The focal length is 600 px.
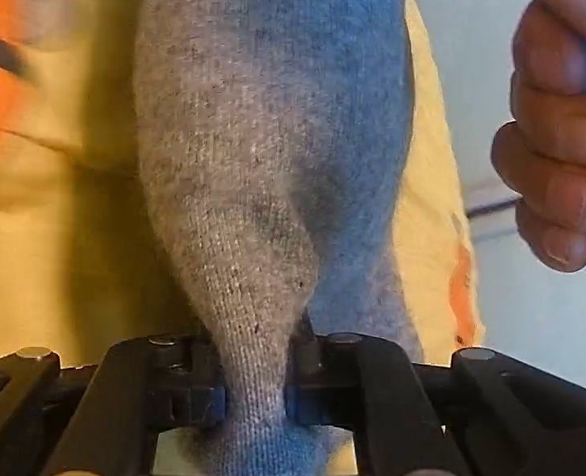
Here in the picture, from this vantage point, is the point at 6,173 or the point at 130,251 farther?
the point at 130,251

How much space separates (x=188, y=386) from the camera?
10.3cm

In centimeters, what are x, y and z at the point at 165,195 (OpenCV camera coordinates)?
(-2.7, -0.9, 12.8)

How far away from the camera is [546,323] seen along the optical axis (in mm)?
1713

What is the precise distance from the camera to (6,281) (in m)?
0.110

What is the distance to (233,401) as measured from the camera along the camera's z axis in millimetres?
115

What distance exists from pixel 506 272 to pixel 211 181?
1.770 meters

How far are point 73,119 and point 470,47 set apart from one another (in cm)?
147.3

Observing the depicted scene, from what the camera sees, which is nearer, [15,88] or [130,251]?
[15,88]

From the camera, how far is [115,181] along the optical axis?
0.470ft

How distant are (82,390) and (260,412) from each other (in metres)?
0.037

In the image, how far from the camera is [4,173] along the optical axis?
0.370 ft

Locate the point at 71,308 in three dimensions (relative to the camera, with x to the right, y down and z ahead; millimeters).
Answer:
(-47, 16, 124)

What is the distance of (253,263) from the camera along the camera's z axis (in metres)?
0.123

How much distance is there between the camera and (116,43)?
0.152 m

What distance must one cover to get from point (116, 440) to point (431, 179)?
466 millimetres
